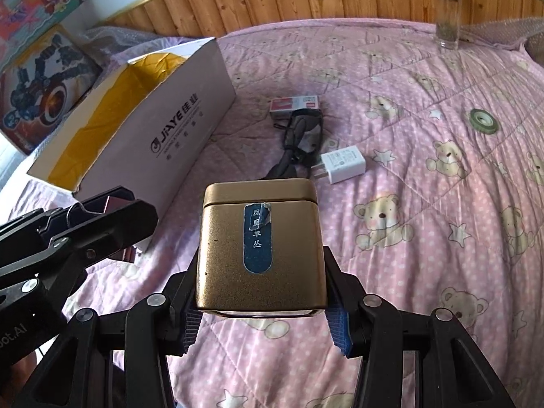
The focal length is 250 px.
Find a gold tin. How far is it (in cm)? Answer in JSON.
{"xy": [261, 247], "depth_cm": 8.5}
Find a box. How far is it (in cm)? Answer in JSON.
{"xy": [183, 132], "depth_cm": 31.3}
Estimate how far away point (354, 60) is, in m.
0.421
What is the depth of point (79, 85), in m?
0.712
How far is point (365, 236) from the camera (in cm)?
22.2
